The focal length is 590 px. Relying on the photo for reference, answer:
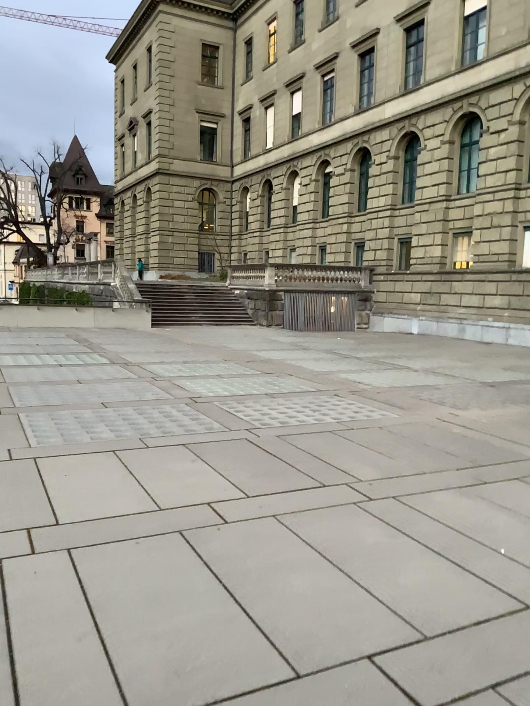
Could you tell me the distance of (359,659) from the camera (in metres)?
2.73

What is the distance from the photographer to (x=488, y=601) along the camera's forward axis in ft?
10.9

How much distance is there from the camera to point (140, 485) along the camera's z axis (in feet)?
15.7

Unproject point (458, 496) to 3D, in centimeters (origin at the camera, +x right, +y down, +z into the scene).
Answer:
(164, 128, 496)

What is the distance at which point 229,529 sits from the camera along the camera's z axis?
13.5 feet

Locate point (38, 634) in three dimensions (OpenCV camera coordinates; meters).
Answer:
(-1.07, 1.38, 2.79)

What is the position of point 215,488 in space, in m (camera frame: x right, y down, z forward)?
(-0.40, 1.19, 4.88)

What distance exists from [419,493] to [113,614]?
289cm

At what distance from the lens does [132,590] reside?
3.26 m

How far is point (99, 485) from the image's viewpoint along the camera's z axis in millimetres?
4723

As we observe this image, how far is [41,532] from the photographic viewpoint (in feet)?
12.9

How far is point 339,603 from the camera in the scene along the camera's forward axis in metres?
3.21

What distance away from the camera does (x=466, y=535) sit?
13.8 ft

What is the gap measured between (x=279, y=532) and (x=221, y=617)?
114 centimetres
